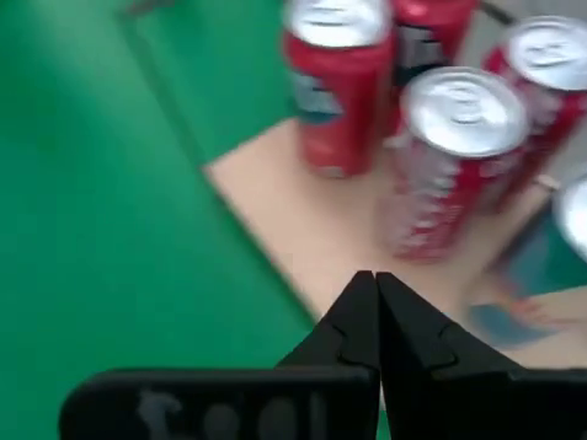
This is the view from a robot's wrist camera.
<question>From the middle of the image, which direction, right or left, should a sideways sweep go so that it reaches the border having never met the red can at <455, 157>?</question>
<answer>Left</answer>
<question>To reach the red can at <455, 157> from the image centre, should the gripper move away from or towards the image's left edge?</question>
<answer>Away from</answer>
